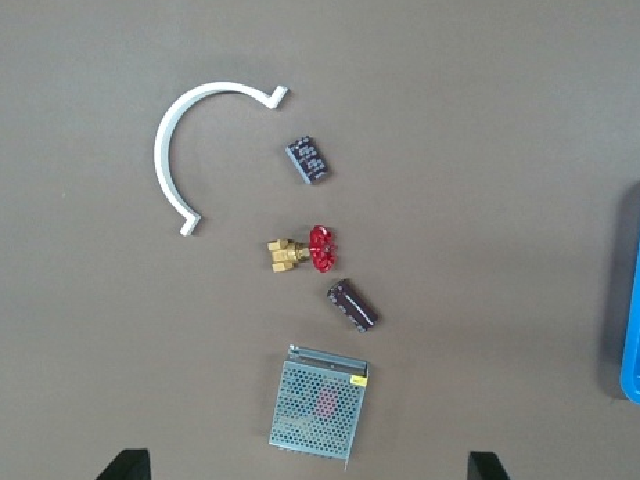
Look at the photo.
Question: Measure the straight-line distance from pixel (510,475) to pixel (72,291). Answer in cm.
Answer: About 59.4 cm, straight-line.

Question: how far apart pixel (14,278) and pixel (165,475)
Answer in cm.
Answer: Looks like 31.3 cm.

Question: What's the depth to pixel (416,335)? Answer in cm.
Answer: I'd estimate 63.8 cm.

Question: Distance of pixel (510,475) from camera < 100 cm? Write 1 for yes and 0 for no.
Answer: 1

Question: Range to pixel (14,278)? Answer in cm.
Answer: Close to 66.8 cm.

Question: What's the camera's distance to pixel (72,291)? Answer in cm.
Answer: The camera is 66.5 cm from pixel (72,291).

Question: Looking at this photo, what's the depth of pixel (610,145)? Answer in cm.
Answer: 59.1 cm from the camera.

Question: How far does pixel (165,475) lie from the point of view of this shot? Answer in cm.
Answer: About 69.0 cm from the camera.

